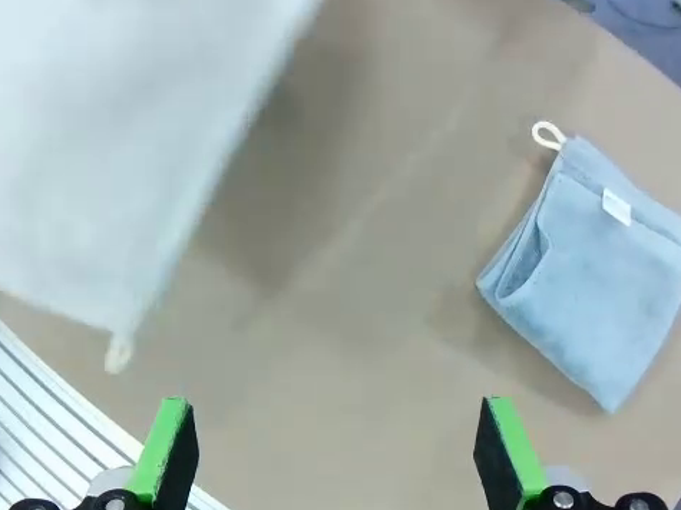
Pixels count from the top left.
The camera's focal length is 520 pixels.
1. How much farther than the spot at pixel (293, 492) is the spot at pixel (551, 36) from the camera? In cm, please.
6.5
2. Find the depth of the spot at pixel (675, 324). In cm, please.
42.7
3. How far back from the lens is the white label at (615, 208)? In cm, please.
42.3
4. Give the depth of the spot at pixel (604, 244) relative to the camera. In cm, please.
41.5
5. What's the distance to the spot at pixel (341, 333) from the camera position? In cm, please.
42.7
